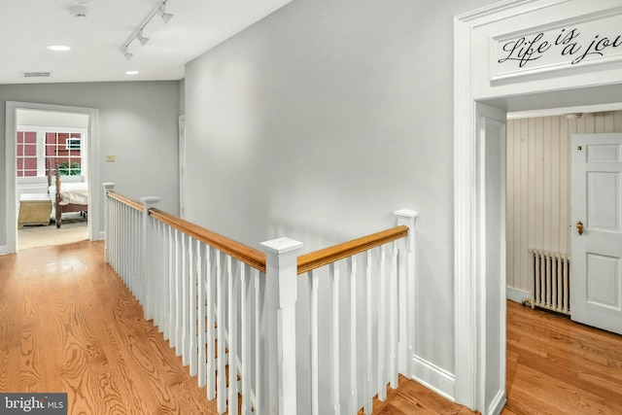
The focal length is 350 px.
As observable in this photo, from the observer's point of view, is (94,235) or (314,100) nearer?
(314,100)

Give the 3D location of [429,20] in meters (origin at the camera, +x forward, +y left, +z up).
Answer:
(2.02, -0.68, 1.07)

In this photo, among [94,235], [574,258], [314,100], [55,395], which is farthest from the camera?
[94,235]

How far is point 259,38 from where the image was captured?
342 cm

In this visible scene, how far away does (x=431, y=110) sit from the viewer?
2.03m

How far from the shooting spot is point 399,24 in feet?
7.13

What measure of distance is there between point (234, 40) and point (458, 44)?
271 centimetres

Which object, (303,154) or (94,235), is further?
(94,235)

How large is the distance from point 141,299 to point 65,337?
58 centimetres

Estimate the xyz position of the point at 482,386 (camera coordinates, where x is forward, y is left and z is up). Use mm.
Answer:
(1896, -922, -962)

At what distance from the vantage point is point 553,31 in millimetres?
1547

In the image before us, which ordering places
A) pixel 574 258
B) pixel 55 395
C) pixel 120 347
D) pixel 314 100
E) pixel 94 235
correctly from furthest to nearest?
1. pixel 94 235
2. pixel 574 258
3. pixel 314 100
4. pixel 120 347
5. pixel 55 395

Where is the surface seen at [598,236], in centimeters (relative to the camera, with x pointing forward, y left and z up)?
(330, -269, -27)

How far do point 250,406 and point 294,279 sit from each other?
75cm

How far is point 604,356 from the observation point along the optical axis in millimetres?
2744

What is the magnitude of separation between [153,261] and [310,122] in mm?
1619

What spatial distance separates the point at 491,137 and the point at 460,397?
1.44 meters

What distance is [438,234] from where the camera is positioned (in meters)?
2.03

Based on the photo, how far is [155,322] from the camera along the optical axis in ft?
8.54

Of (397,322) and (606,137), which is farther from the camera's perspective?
(606,137)

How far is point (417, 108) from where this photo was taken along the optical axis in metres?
2.11

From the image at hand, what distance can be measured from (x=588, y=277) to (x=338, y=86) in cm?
301

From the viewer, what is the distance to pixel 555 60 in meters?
1.54
